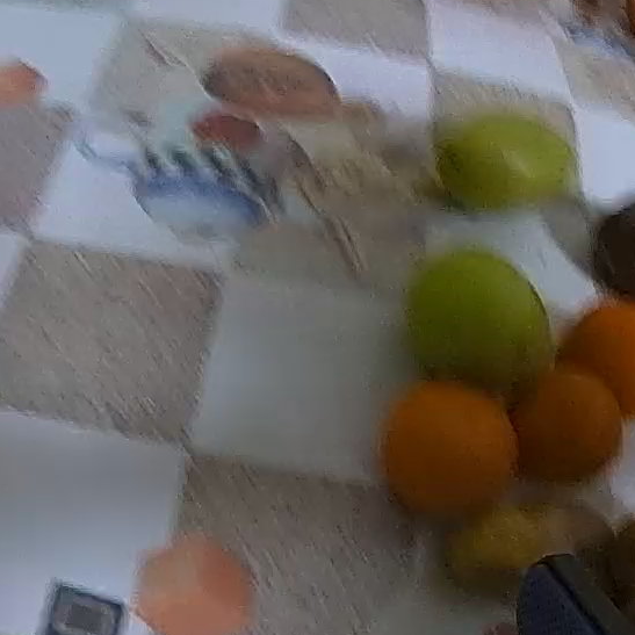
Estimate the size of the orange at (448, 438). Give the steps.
Real span ≈ 3.4 cm
Opposite edges: (448, 382), (448, 516)
Apparent span = 516 - 382 = 134 px
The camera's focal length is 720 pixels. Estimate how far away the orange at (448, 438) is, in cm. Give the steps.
Distance from the camera = focal length · real span / apparent span = 720 · 3.4 / 134 = 18.3 cm
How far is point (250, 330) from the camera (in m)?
0.21
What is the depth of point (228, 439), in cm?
19.6
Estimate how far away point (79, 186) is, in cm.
23.7
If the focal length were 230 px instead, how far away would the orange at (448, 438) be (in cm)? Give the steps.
Distance from the camera = focal length · real span / apparent span = 230 · 3.4 / 134 = 5.8 cm
